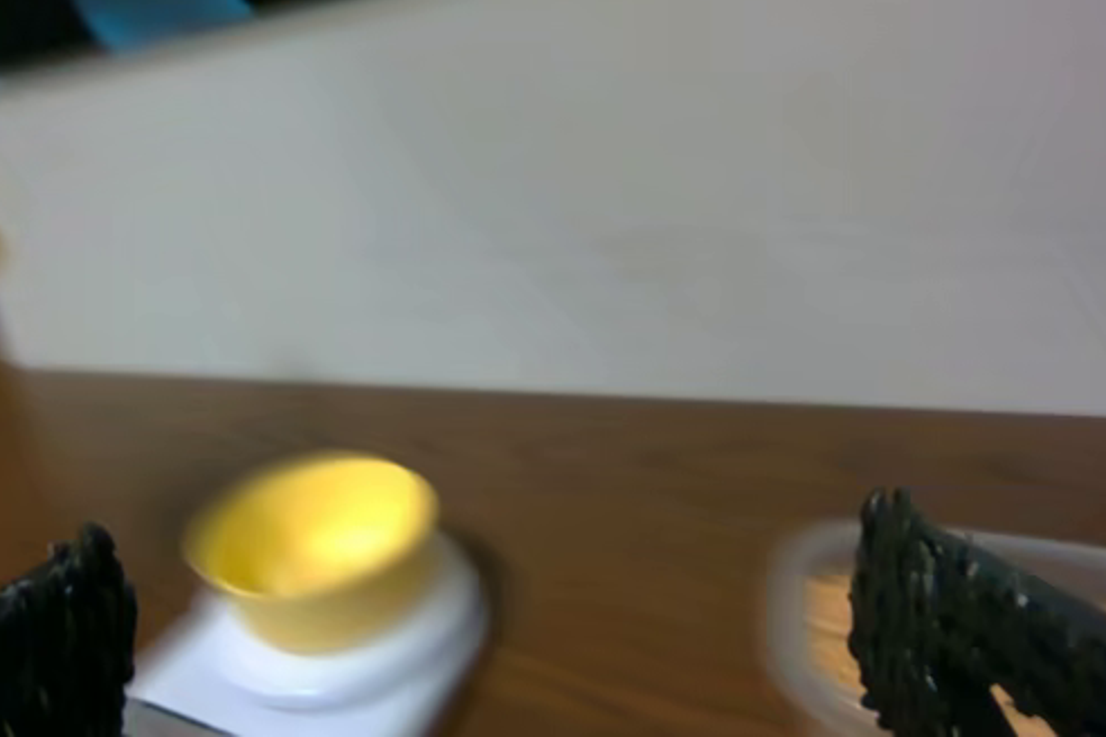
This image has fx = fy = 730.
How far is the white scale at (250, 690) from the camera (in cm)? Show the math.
Physical span: about 17.1 cm
Opposite edges: (150, 704), (485, 620)
Span in pixels = sqrt((485 - 150)^2 + (704 - 620)^2) = 345 px
Distance from the camera = focal length * physical span / span in pixels = 730 * 17.1 / 345 = 36.2 cm
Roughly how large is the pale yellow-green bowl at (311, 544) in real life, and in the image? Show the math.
Physical span: about 10.9 cm
Opposite edges: (239, 615), (415, 474)
Span in pixels = sqrt((415 - 239)^2 + (615 - 474)^2) = 226 px
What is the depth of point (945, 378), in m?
0.553
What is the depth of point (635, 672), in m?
0.350
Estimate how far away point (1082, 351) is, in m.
0.514
